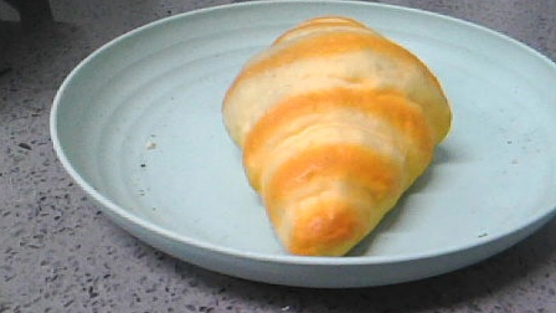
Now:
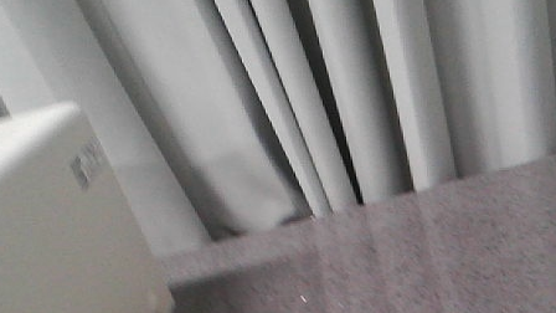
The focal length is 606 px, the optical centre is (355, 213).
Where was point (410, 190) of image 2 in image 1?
out of view
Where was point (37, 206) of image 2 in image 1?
out of view
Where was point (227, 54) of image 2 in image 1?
out of view
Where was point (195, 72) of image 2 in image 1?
out of view
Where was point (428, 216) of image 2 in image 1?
out of view
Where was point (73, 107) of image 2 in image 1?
out of view
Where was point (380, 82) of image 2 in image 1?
out of view
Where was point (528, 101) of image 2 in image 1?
out of view
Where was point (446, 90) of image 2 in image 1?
out of view
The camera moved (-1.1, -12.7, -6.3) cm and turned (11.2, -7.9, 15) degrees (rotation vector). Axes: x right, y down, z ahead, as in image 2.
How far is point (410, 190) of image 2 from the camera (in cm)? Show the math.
In image 1: out of view, so can't triangulate
Depth by eye ≈ 67.5 cm
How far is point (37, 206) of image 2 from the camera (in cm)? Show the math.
In image 1: out of view, so can't triangulate
Depth by eye ≈ 33.4 cm
